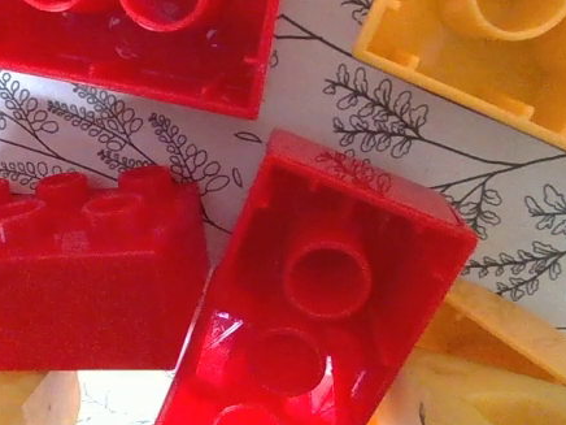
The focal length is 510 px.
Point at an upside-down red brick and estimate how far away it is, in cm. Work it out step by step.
Location: (314, 339)
Edge pixels: (204, 295), (394, 377)
Size in pixels = √((394 - 204)² + (377 - 295)²) = 207 px
Actual size ≈ 3.2 cm
Distance = focal length · actual size / size in pixels = 510 · 3.2 / 207 = 7.9 cm
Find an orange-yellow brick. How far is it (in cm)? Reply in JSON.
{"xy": [529, 9], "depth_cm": 6.6}
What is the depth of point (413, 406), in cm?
7.7
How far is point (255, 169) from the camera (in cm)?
9.5
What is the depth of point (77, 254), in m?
0.070
